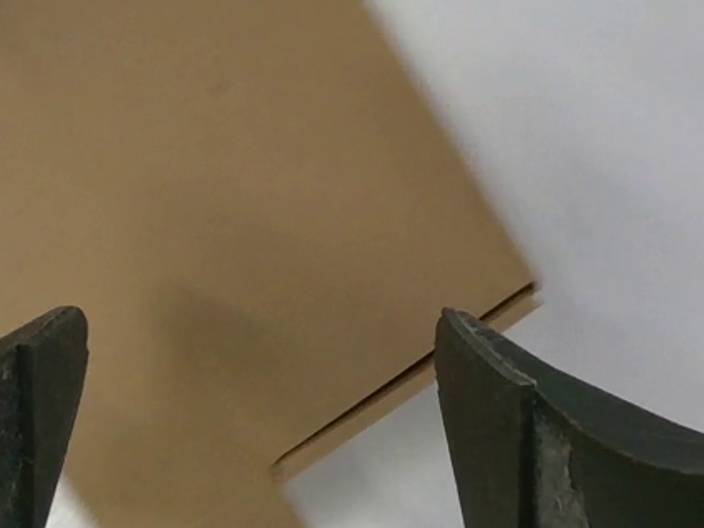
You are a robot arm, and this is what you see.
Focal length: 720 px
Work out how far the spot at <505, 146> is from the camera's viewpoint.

10.6 inches.

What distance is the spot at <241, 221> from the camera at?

7.7 inches.

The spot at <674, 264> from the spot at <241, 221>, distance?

7.0 inches.

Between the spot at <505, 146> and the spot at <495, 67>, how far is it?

1.2 inches.

